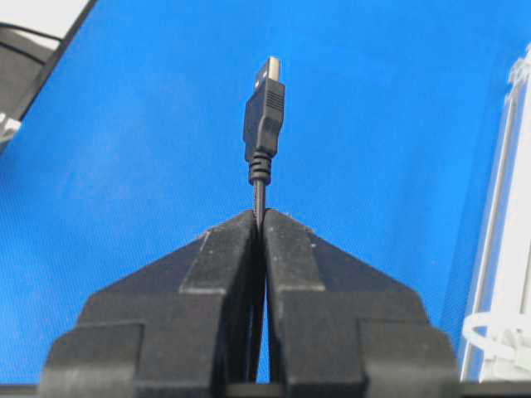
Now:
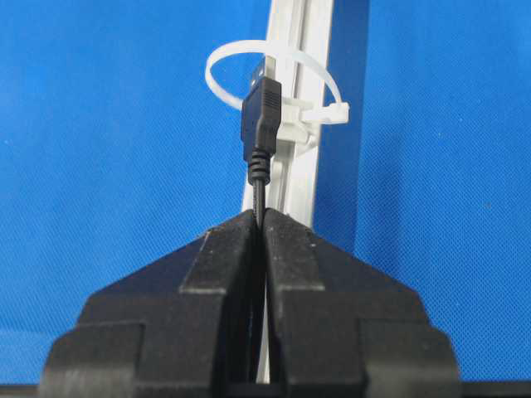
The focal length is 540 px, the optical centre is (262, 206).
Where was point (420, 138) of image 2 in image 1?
out of view
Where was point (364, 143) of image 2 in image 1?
out of view
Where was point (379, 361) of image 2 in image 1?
on the gripper
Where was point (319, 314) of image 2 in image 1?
on the gripper
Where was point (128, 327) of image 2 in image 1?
on the gripper
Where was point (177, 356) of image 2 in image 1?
on the gripper
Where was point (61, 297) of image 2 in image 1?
out of view
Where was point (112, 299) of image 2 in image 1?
on the gripper
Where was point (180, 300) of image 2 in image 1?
on the gripper
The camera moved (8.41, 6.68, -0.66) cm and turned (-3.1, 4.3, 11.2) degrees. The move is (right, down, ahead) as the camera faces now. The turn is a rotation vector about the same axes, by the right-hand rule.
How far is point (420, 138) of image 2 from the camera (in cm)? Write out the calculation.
Same point in image 1: out of view, so can't triangulate
Depth by eye ≈ 26.4 cm
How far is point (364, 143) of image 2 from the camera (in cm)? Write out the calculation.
Same point in image 1: out of view, so can't triangulate
Depth by eye ≈ 26.2 cm
